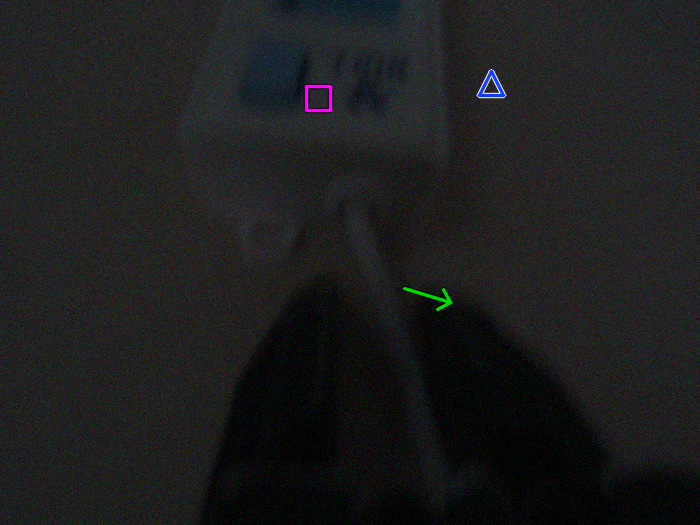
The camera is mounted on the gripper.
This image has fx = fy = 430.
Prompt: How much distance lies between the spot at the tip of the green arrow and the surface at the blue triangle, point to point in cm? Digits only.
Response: 11.5

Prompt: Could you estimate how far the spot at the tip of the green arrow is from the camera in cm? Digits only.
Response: 8.6

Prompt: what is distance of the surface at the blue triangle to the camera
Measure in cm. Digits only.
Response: 16.4

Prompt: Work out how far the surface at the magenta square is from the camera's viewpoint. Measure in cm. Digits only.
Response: 10.7

